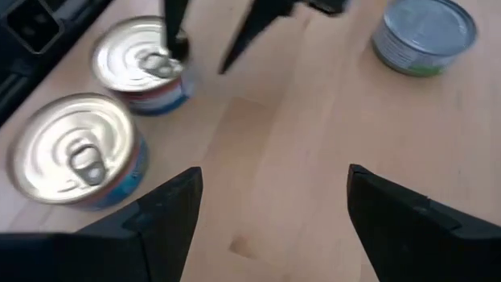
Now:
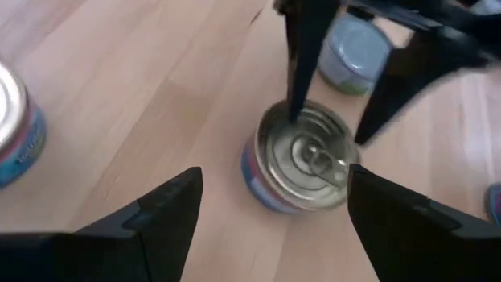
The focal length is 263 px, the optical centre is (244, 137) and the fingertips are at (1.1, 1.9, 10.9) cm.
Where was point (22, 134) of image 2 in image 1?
[134, 155]
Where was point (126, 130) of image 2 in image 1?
[207, 145]
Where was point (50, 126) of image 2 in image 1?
[151, 149]
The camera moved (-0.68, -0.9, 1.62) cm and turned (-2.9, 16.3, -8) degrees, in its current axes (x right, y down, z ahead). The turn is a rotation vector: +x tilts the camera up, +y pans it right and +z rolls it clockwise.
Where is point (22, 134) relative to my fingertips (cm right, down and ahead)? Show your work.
In image 1: (134, 155)
Lens distortion: small
Without the rotation = (134, 155) rotated by (2.9, -16.3, 8) degrees = (31, 119)
Shift in y = 119 - 134 = -15 px
Pixels from centre = 119 - 137 = -18 px
Depth = (focal length * move down - pixels from centre * move ahead) / shift = (263 * (-0.9) - (-18) * 1.62) / (-15) = (-236.7 - (-29.16)) / (-15) = -207.54 / (-15) = 13.8 cm
Right of the camera ≈ -11.8 cm
Down from the camera ≈ -0.2 cm
Offset = (right, down, depth) - fingertips = (-11.8, -0.2, 13.8) - (1.1, 1.9, 10.9) = (-12.9, -2.1, 2.9) cm
Between the fingers? no
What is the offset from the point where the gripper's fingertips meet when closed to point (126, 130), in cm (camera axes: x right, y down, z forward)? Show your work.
In image 1: (207, 145)
Lens distortion: small
Without the rotation = (207, 145) rotated by (2.9, -16.3, 8) degrees = (126, 121)
Shift in y = 121 - 130 = -9 px, too small to triangulate
Estimated depth ≈ 19.4 cm
Right of the camera = (x - centre x) * depth / focal length = (126 - 244) * 19.4 / 263 = -8.7 cm
Down from the camera = (y - centre y) * depth / focal length = (130 - 137) * 19.4 / 263 = -0.5 cm
Offset = (right, down, depth) - fingertips = (-8.7, -0.5, 19.4) - (1.1, 1.9, 10.9) = (-9.8, -2.4, 8.5) cm
Between the fingers? no
